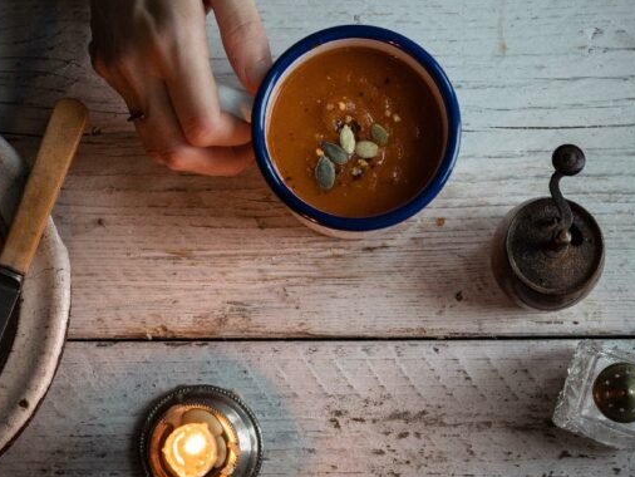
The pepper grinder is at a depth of 56.5cm.
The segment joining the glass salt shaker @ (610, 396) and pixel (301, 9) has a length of 25.1cm.
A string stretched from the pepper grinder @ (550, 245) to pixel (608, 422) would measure 9.2cm.
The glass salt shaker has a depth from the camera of 55.5cm.
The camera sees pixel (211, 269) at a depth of 59.6cm.
